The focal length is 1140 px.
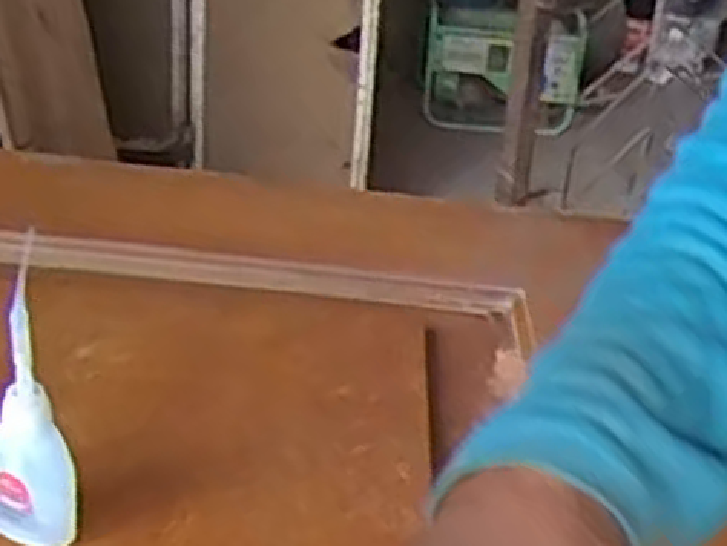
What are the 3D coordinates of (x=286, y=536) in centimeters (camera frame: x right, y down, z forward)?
(-3.1, 10.4, 44.9)

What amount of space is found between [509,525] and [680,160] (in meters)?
0.158

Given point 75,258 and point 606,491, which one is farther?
point 75,258

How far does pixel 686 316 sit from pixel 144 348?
1.085ft

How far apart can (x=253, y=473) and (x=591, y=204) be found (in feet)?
5.572

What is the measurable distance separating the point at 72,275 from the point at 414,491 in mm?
253

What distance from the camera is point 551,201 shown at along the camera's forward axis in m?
2.012

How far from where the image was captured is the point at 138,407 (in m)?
0.518

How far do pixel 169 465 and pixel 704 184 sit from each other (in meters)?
0.258

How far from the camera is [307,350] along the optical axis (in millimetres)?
569

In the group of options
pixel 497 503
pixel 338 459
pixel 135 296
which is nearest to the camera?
pixel 497 503

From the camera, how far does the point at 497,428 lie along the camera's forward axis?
26.9cm

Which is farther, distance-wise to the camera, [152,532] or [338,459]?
[338,459]

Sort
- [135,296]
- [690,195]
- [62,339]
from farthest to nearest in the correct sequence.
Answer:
[135,296] > [62,339] > [690,195]

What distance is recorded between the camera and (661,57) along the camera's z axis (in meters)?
2.100

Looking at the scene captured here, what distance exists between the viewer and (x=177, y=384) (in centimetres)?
53.5

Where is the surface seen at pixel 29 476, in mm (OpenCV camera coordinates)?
(-120, 73, 415)

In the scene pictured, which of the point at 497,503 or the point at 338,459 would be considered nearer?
the point at 497,503

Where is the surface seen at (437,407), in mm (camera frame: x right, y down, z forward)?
(37, 66, 560)

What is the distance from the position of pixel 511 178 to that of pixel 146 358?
1.355 m

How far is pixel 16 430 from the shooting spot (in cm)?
40.7

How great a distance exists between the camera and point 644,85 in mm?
2209

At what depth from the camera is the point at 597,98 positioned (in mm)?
2128
